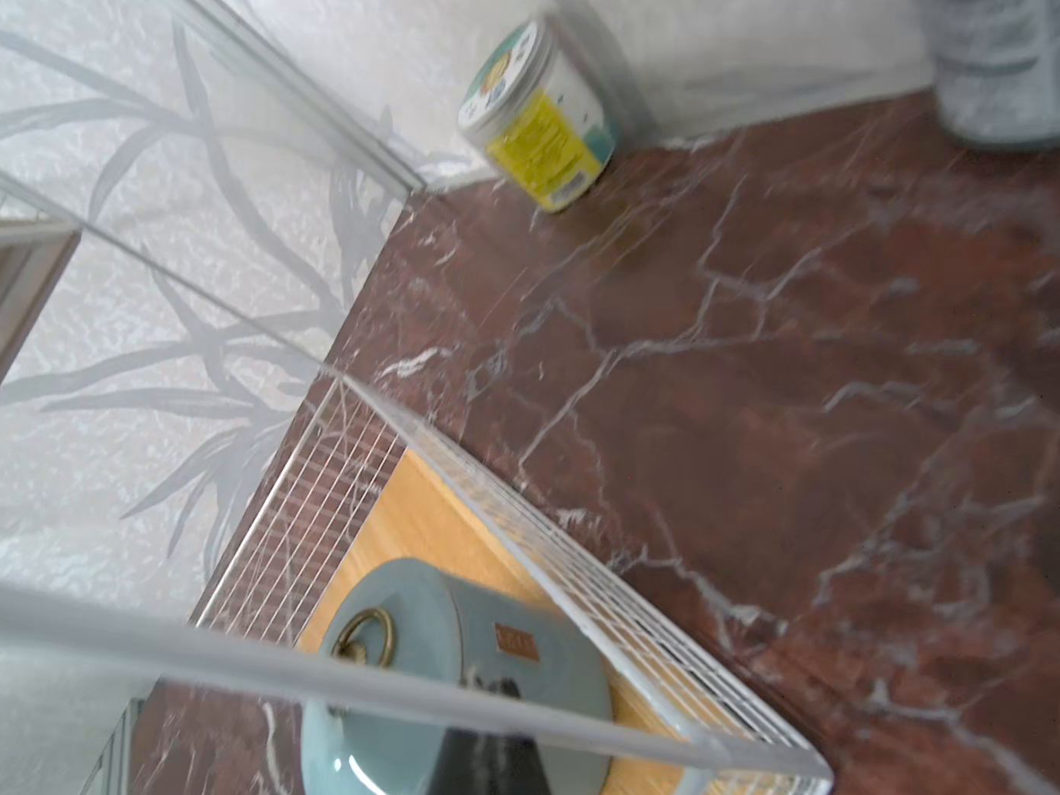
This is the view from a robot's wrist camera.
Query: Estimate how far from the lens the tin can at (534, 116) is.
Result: 13.2 inches
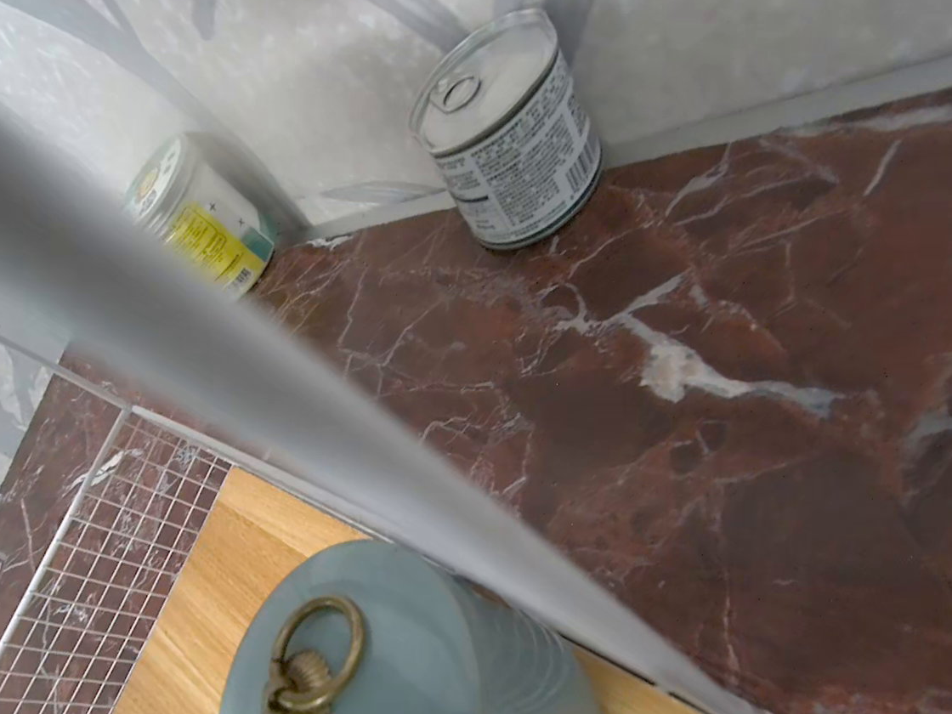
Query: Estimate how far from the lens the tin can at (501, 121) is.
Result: 9.4 inches
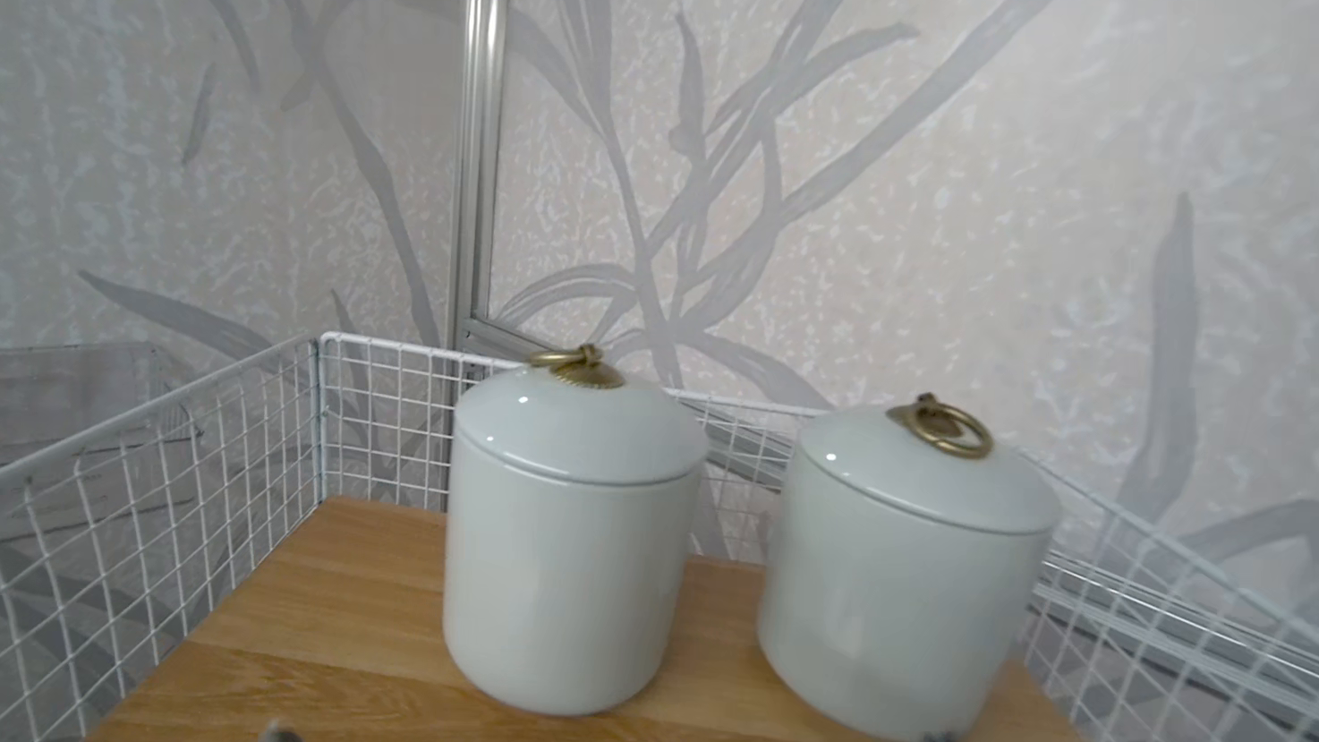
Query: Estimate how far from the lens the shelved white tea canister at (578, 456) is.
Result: 6.3 inches
